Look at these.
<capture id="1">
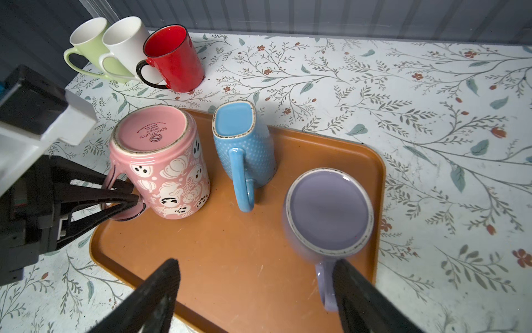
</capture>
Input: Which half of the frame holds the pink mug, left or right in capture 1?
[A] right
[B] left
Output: [B] left
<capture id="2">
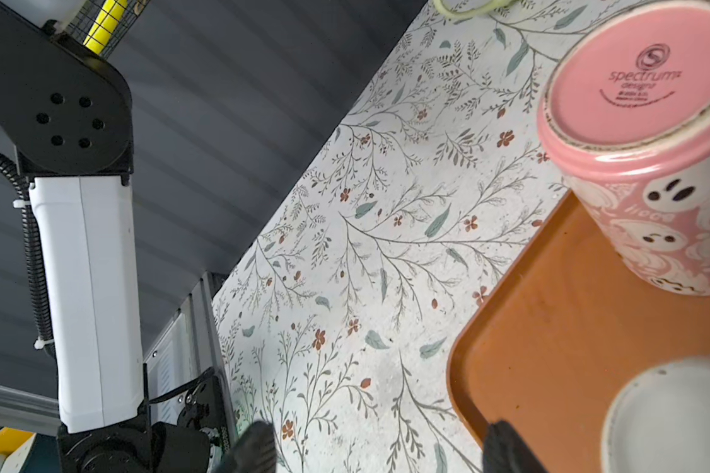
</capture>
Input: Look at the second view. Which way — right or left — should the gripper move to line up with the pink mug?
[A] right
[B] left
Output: [A] right
